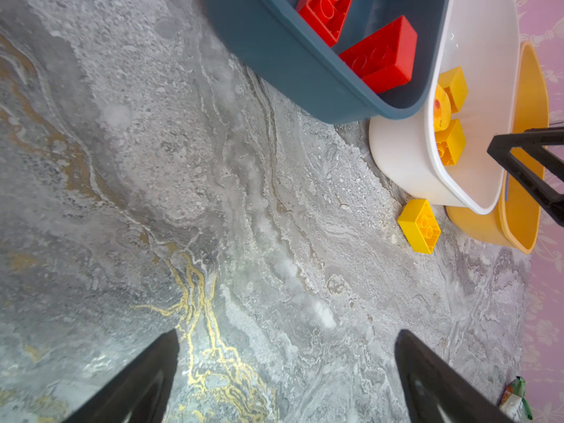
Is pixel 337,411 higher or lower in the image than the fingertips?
lower
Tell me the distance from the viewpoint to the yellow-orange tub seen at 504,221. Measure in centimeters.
26.1
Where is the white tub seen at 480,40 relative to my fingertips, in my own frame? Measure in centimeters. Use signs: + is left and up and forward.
-25.0, +13.0, +29.1
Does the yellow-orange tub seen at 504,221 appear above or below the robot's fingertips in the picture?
above
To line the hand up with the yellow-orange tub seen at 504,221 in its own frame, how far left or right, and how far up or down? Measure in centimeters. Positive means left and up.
-24.2, -4.2
